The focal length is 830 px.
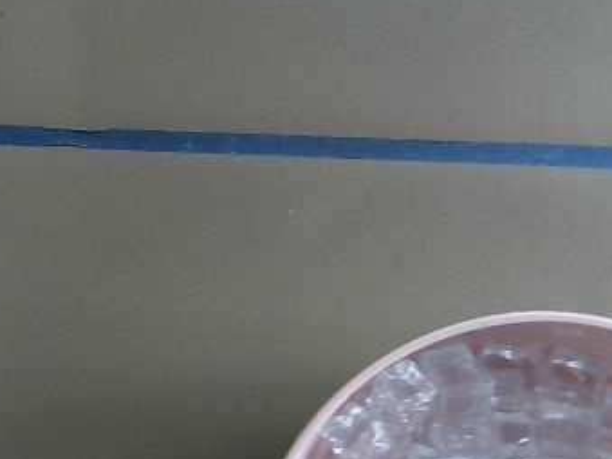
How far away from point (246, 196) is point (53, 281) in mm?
100

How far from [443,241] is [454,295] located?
0.025 metres

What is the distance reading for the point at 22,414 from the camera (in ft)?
1.281

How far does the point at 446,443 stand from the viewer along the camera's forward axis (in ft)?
1.098

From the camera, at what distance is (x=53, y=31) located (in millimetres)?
392

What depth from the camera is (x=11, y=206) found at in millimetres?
391

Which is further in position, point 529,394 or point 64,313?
point 64,313

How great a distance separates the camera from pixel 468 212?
388 millimetres

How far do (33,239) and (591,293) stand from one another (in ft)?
0.851

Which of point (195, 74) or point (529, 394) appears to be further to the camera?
point (195, 74)

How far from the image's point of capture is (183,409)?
0.389m

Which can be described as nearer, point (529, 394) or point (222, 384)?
point (529, 394)

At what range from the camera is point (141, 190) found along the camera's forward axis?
0.390m

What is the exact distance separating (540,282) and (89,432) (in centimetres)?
22.0

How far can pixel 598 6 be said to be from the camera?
1.271 ft

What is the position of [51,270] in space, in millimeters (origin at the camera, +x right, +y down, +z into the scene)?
(-121, 19, 391)

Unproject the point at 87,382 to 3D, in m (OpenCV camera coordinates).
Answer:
(-0.103, 0.072, 0.390)

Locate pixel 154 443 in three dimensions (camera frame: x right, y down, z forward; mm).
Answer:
(-71, 100, 389)

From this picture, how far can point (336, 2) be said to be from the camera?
39.0 centimetres

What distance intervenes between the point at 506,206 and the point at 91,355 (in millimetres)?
205

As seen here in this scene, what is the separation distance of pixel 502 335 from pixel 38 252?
21.5 centimetres
